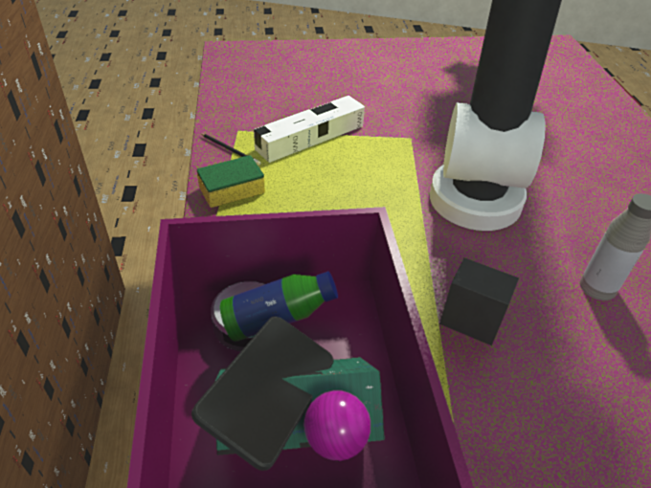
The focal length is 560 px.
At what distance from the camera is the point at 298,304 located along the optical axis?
57.2 centimetres

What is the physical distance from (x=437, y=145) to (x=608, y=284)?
378 millimetres

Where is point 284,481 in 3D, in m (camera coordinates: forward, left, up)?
(0.539, 0.039, -0.230)

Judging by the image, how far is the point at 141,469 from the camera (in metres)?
0.42

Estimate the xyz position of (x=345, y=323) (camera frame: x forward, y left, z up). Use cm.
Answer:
(68.0, -2.4, -9.7)

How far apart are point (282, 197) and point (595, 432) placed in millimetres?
511

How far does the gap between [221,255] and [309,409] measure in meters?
0.26

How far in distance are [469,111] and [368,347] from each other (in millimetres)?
349

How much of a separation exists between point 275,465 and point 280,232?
25.5 centimetres

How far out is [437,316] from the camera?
702 mm

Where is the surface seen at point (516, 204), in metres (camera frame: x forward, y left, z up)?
(0.812, -0.274, 0.057)

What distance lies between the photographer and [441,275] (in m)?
0.75

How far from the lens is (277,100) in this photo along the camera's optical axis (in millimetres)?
1065

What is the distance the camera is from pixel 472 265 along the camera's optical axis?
66.0 centimetres

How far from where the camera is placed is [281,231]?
2.144ft

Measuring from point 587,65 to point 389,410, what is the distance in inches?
38.03

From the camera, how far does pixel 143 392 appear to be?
0.47 m

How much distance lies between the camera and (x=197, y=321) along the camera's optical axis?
673 mm
